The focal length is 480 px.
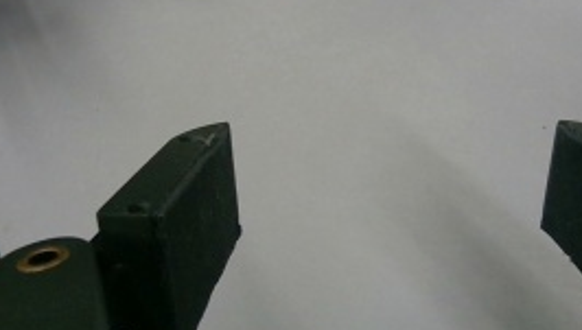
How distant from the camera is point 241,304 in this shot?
0.16m

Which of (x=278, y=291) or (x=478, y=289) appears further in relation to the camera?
(x=278, y=291)

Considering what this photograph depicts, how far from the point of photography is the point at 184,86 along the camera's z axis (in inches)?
9.20

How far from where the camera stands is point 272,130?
197 millimetres

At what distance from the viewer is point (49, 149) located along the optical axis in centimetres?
25.1

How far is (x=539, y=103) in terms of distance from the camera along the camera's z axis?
0.15 m

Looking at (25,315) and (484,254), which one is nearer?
(25,315)

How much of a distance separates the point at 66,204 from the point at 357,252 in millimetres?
139

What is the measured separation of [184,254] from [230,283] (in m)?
0.09

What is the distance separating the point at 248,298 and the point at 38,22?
255mm

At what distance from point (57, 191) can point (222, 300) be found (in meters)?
0.11

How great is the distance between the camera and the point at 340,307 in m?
0.15

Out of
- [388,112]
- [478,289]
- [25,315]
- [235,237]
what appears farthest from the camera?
[388,112]

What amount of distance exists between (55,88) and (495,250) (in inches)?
9.60

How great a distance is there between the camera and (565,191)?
0.302 ft

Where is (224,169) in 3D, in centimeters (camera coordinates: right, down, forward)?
(-1.3, 0.1, 10.0)

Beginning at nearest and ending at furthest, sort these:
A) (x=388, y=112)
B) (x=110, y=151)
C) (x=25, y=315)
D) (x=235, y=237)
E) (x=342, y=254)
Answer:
(x=25, y=315)
(x=235, y=237)
(x=342, y=254)
(x=388, y=112)
(x=110, y=151)

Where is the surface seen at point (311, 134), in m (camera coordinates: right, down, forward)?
(0.009, -0.012, 0.187)

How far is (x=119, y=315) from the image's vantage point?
78mm

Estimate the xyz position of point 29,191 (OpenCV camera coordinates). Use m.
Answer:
(-0.120, 0.012, 0.240)

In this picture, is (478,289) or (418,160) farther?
(418,160)

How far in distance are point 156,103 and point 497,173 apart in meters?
0.16

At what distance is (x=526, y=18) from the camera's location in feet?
0.57
